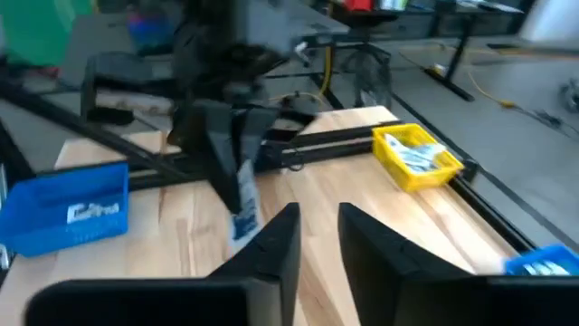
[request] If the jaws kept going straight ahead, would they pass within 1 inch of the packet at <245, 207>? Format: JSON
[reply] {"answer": false}
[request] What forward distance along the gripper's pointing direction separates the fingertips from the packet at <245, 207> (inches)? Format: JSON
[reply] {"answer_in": 3.1}
